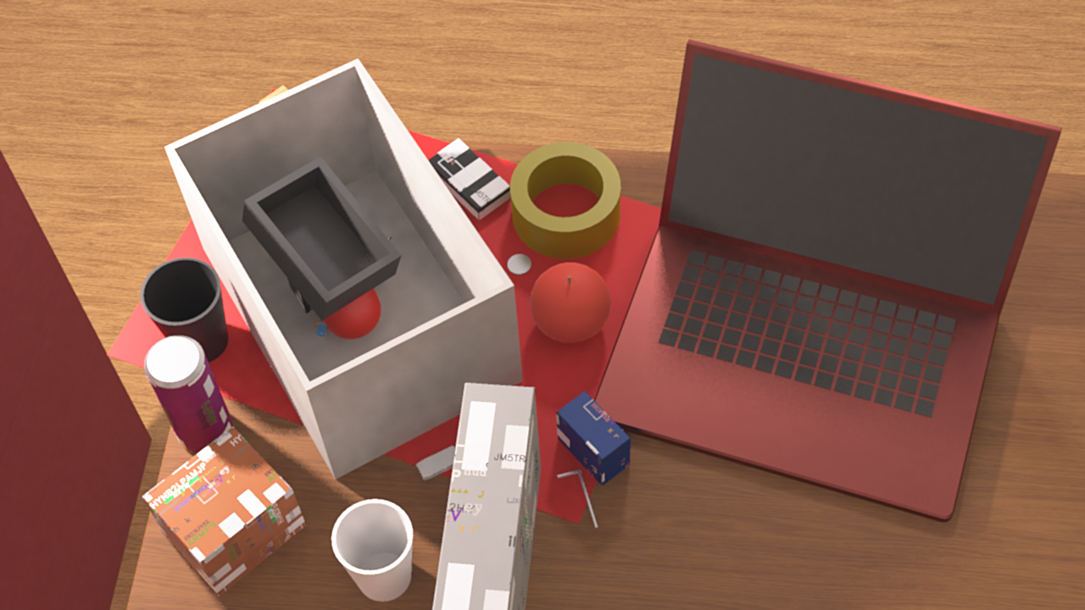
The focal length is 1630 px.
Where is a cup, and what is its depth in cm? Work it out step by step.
Pixel: (375, 547)
Opposite edges: (372, 500), (372, 599)
Apparent size = 599 − 500 = 99 px
True size ≈ 9.0 cm
Distance = focal length × true size / apparent size = 1630 × 9.0 / 99 = 148.2 cm
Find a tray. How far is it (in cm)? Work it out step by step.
Pixel: (320, 237)
Opposite edges: (276, 181), (365, 292)
Apparent size = √((365 − 276)² + (292 − 181)²) = 142 px
True size ≈ 13.4 cm
Distance = focal length × true size / apparent size = 1630 × 13.4 / 142 = 153.8 cm
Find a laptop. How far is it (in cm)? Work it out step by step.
Pixel: (826, 278)
Opposite edges: (773, 473), (875, 83)
Apparent size = √((875 − 773)² + (473 − 83)²) = 403 px
True size ≈ 36.4 cm
Distance = focal length × true size / apparent size = 1630 × 36.4 / 403 = 147.2 cm
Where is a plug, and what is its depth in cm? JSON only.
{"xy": [436, 463], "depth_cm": 150.2}
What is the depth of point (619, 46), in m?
2.797
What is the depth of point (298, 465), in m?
1.515
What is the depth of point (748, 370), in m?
1.537
